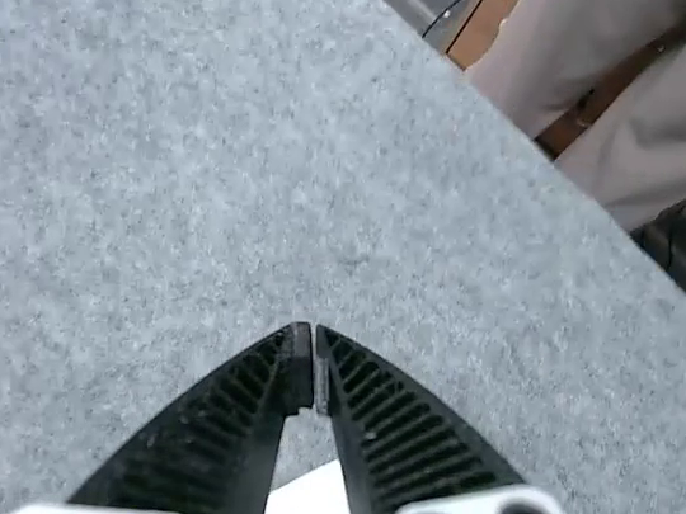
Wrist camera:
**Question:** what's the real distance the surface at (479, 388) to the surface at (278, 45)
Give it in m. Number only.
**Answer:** 0.211

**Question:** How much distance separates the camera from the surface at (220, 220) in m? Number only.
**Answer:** 0.273

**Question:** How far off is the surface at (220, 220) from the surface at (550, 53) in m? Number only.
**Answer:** 0.390

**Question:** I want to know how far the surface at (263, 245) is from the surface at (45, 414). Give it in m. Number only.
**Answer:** 0.113

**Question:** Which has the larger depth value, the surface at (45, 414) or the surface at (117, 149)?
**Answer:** surface at (117, 149)

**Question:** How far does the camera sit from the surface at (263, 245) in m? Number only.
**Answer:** 0.273

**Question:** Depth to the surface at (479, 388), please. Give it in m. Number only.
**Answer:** 0.269

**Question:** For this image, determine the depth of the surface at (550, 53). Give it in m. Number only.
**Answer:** 0.525

